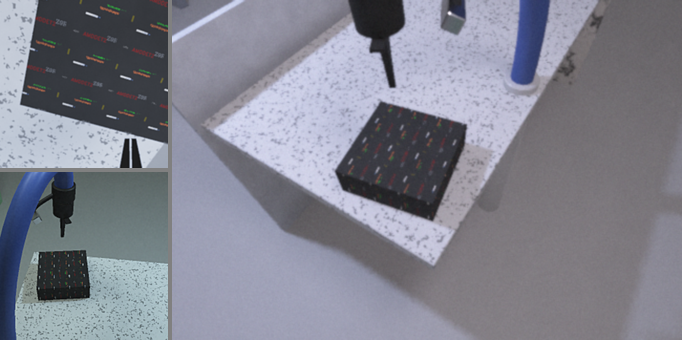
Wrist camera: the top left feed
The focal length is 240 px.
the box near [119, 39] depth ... 261 mm
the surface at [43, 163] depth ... 437 mm
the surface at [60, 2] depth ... 255 mm
